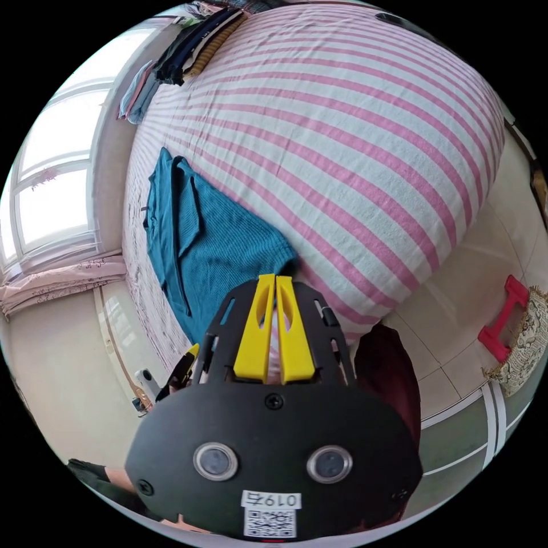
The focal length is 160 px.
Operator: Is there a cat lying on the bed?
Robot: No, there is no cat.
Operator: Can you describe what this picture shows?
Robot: A gripper with yellow fingers reaches toward a teal garment lying on a pink and white striped bed, with folded clothes and a bright window beyond.
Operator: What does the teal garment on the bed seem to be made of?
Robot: Ribbed knit fabric
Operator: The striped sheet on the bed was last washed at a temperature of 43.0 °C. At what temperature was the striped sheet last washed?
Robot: 43.0 °C
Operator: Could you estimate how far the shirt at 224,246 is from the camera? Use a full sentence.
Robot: From where the picture was taken, the shirt at 224,246 is about 264 millimetres away.
